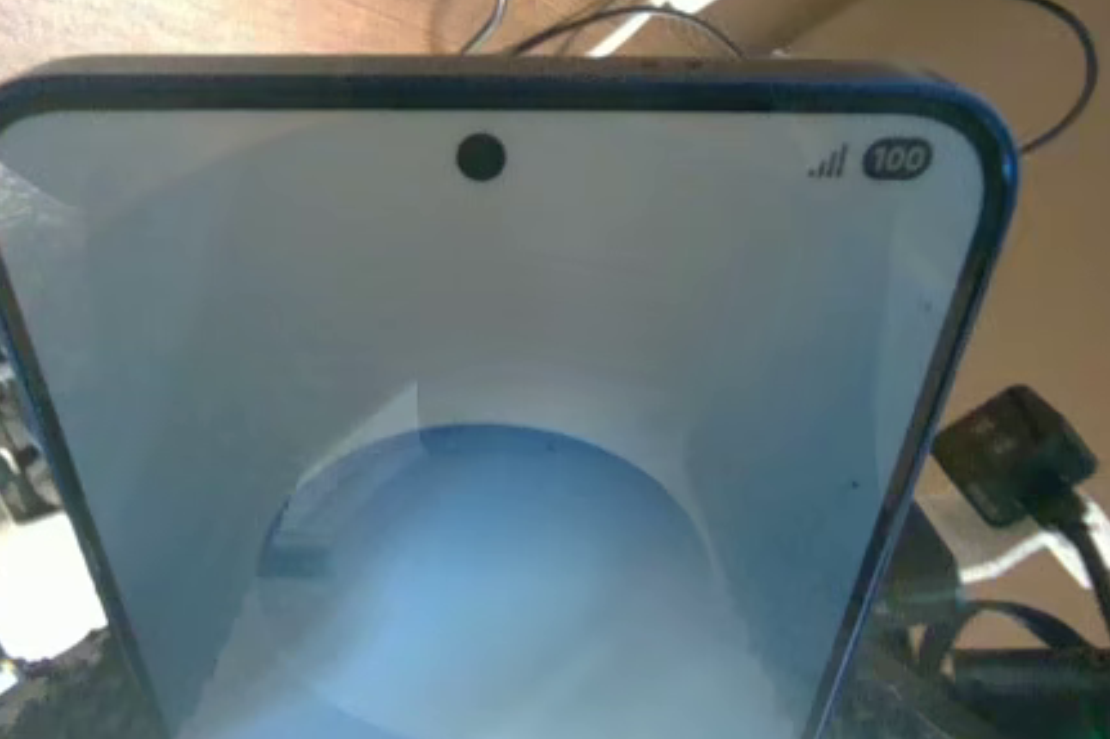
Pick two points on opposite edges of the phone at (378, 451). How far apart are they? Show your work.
Physical span ≈ 7.3 cm
Edges: (47, 451), (923, 451)
Span in the image = 923 - 47 = 876 px
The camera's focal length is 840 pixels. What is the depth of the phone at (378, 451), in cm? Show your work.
Distance = focal length · physical span / span in the image = 840 · 7.3 / 876 = 7.0 cm
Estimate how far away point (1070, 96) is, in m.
0.71
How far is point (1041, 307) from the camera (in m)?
0.74
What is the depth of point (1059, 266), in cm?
72.6
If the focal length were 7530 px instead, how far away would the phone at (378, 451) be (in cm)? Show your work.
Distance = focal length · physical span / span in the image = 7530 · 7.3 / 876 = 62.8 cm
